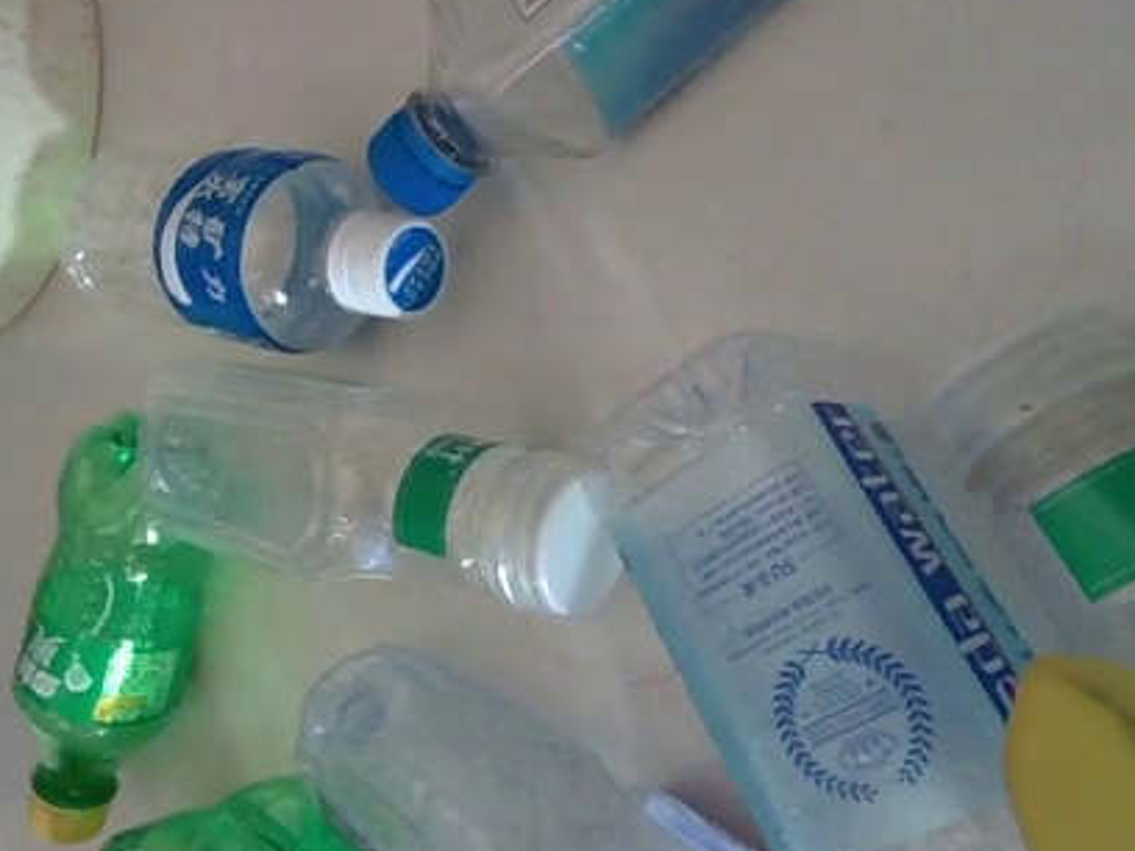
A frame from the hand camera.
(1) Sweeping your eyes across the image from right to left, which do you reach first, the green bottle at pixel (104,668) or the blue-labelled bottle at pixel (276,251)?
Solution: the blue-labelled bottle
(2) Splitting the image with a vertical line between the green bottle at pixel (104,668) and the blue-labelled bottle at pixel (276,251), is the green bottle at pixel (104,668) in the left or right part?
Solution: left
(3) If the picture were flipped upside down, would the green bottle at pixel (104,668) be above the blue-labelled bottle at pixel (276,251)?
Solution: yes
